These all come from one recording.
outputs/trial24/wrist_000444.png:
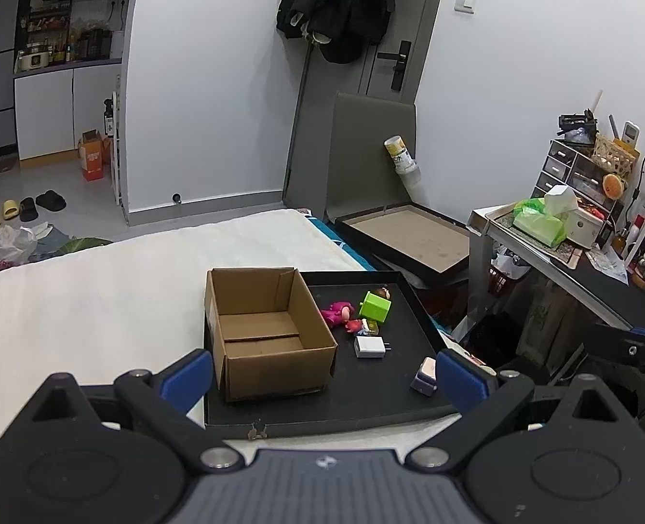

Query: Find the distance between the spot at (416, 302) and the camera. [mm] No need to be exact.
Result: It's roughly 722 millimeters from the lens.
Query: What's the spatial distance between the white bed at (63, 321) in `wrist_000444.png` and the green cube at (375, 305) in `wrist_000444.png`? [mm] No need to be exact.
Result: Roughly 587 millimeters.
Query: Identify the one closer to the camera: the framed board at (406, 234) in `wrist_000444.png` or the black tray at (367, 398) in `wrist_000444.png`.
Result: The black tray is closest.
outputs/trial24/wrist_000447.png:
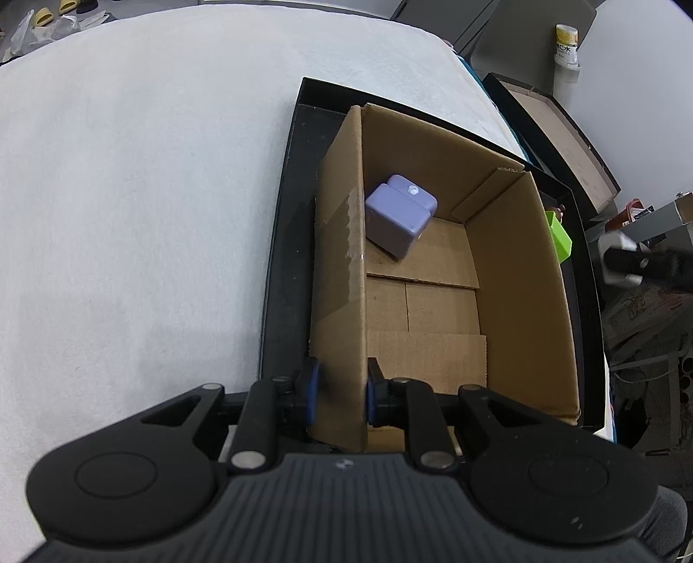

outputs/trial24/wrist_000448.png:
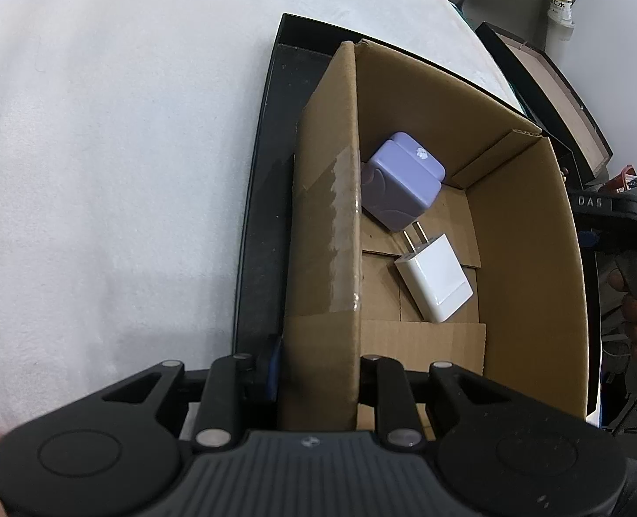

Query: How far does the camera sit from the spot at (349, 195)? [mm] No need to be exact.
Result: Estimated at 114 millimeters.
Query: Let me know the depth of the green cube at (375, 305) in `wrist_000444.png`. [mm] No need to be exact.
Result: About 656 millimeters.
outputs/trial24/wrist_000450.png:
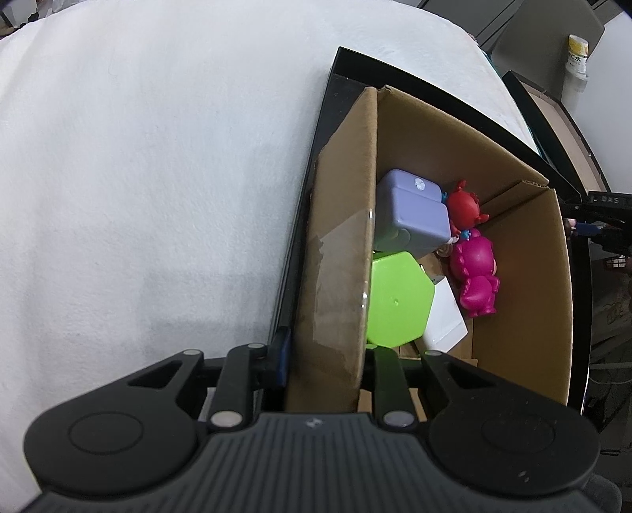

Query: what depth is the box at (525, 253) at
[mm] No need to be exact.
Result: About 176 millimeters.
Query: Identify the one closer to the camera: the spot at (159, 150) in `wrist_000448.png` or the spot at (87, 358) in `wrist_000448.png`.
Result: Going with the spot at (87, 358) in `wrist_000448.png`.
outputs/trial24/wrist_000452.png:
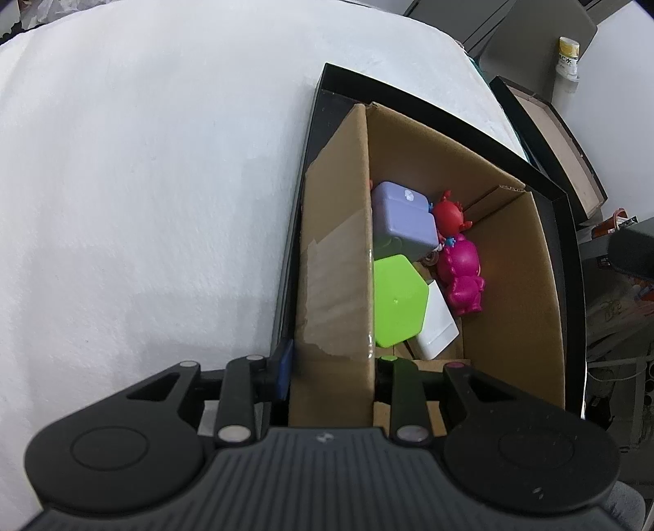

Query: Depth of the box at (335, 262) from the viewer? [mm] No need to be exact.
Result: It's 130 millimeters away.
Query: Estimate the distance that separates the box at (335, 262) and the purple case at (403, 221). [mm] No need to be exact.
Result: I get 83 millimeters.
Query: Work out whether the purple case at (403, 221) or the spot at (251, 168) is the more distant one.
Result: The spot at (251, 168) sits farther back.
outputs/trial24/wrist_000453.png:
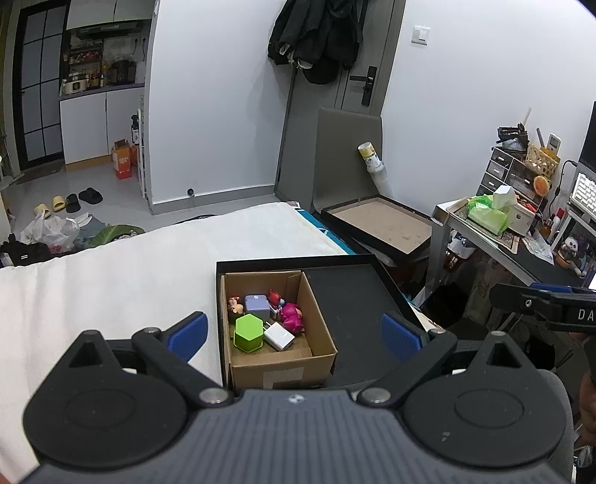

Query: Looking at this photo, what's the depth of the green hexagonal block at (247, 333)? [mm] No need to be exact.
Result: Roughly 446 millimeters from the viewpoint.
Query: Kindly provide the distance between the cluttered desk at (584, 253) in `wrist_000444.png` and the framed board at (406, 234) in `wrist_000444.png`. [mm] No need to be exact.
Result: Close to 561 millimeters.
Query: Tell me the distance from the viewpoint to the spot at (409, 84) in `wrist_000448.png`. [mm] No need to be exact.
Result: 156 millimeters, roughly.
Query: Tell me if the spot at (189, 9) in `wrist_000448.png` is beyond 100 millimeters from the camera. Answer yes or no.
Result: yes
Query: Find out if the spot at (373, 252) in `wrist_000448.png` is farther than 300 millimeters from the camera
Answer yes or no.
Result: no
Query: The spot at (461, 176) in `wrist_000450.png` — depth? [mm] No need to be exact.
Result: About 172 millimeters from the camera.
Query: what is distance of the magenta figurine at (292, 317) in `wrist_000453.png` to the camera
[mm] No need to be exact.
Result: About 508 millimeters.
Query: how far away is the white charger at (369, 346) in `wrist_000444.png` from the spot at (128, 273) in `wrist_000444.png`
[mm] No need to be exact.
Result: They're about 508 millimeters apart.
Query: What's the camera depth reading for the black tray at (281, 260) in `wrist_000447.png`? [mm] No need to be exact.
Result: Maybe 233 millimeters.
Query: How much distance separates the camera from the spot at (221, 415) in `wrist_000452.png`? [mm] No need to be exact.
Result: 67 millimeters.
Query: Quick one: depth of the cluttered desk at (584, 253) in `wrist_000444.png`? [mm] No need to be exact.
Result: Looks like 613 millimeters.
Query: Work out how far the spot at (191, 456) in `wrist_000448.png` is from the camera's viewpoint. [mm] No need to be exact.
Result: 53 millimeters, roughly.
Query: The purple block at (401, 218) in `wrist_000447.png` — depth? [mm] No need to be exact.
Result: The purple block at (401, 218) in `wrist_000447.png` sits about 214 millimeters away.
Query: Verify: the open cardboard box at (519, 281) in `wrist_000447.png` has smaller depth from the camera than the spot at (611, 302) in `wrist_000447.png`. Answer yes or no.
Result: yes
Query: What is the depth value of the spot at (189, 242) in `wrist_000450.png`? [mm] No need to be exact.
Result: Around 178 millimeters.
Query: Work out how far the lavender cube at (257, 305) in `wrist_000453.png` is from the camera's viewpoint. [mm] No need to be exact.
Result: Estimated at 508 millimeters.
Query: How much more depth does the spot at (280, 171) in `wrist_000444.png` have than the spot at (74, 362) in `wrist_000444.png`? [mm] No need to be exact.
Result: The spot at (280, 171) in `wrist_000444.png` is farther by 1581 millimeters.
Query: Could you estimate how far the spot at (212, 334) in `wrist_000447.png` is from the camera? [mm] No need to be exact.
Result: Looks like 202 millimeters.
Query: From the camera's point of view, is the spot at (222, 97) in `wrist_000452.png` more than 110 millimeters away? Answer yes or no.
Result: yes
